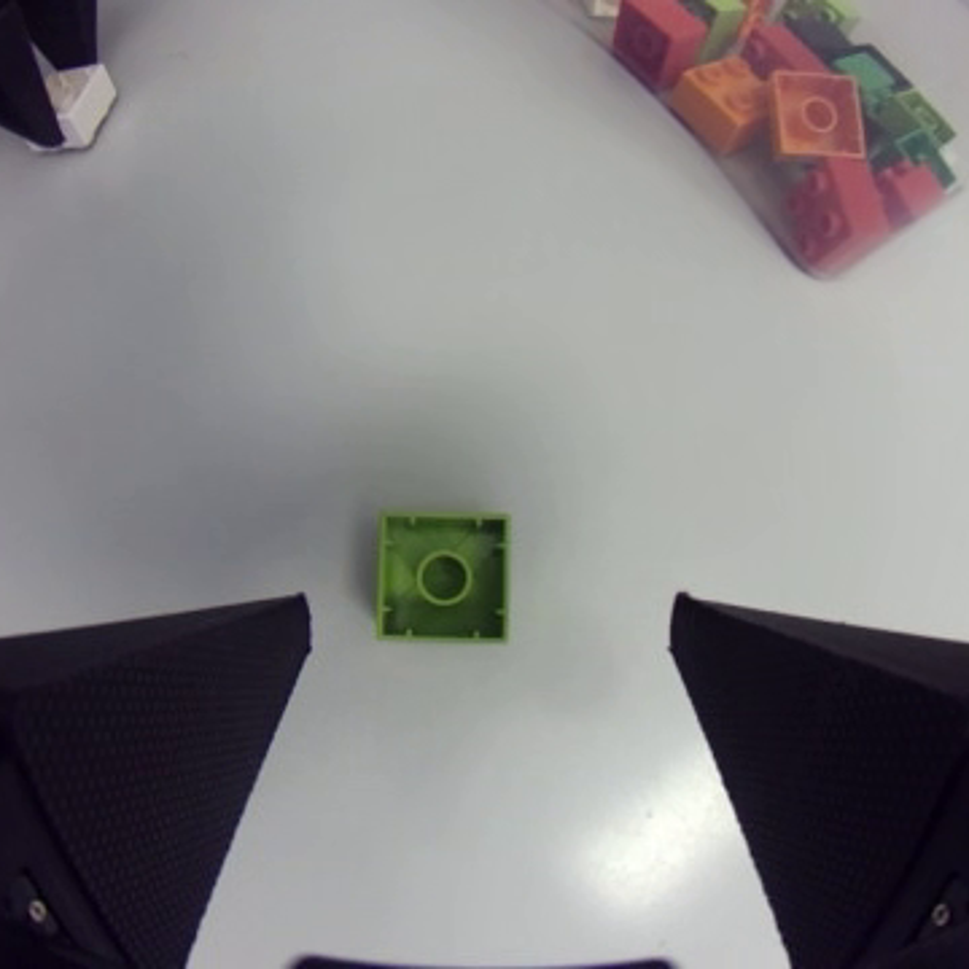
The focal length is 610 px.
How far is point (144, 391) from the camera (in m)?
0.17
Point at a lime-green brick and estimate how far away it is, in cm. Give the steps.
Position in the image: (445, 582)
Edge pixels: (375, 577), (507, 577)
Span in the image = 507 - 375 = 132 px
Physical span ≈ 3.3 cm
Depth = focal length × physical span / span in the image = 610 × 3.3 / 132 = 15.2 cm
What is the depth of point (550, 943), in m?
0.14
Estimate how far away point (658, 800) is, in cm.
15.4
